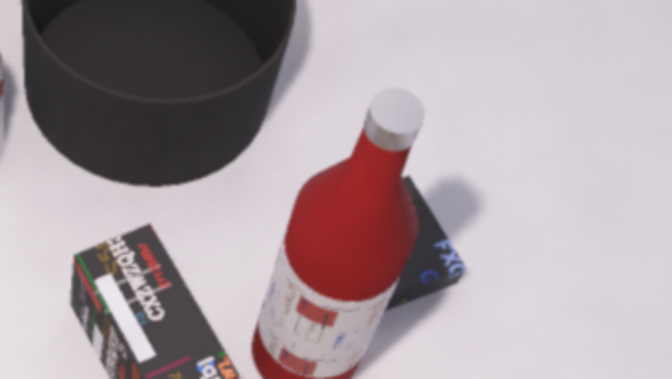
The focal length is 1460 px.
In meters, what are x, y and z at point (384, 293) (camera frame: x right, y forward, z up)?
(0.029, 0.907, -0.063)

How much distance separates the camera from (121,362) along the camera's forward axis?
95.7 cm

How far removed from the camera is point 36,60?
102.5cm

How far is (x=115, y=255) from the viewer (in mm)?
970

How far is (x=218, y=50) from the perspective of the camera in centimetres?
116.4

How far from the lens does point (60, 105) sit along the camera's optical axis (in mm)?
1035

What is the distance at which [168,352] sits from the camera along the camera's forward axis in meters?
0.941

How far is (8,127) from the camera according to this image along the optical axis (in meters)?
1.094

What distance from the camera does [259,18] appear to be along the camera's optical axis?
1146 mm

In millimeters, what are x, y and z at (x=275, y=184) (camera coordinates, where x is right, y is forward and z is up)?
(-46, 1112, 4)

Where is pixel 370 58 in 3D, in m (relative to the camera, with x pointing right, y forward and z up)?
(0.028, 1.193, 0.107)

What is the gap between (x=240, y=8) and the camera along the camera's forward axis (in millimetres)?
1165
